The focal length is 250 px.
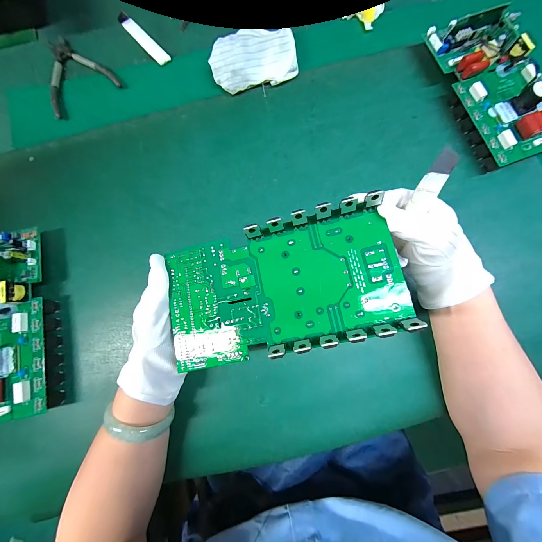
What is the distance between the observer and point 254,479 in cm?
35.5

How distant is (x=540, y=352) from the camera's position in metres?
0.320

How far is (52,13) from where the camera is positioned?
421 millimetres

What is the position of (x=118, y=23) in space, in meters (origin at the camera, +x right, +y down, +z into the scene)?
(-0.257, -0.418, 0.413)

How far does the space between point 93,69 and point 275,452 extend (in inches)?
24.29

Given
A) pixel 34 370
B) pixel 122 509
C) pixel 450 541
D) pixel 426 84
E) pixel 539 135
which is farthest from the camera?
pixel 426 84

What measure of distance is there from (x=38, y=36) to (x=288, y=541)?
2.629 feet

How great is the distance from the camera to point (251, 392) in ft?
1.017

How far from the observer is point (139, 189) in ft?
1.181

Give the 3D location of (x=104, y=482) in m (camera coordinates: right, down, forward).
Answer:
(-0.167, 0.213, 0.246)

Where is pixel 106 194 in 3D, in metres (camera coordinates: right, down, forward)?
(-0.243, -0.113, 0.360)

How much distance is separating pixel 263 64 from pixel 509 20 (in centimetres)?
33.8

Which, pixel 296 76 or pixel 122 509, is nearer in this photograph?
pixel 122 509

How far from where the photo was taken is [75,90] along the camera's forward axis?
38.5cm

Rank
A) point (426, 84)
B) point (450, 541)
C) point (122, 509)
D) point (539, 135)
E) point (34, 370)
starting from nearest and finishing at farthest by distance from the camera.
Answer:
point (450, 541) < point (122, 509) < point (34, 370) < point (539, 135) < point (426, 84)

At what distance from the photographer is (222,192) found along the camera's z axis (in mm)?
354

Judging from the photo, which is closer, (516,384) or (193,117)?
(516,384)

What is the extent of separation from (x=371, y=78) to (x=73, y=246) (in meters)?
0.506

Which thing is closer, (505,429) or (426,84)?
(505,429)

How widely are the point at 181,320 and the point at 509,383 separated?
1.114 feet

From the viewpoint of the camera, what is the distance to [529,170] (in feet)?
1.152

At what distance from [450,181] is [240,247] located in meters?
0.326

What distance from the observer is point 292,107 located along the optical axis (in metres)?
0.376
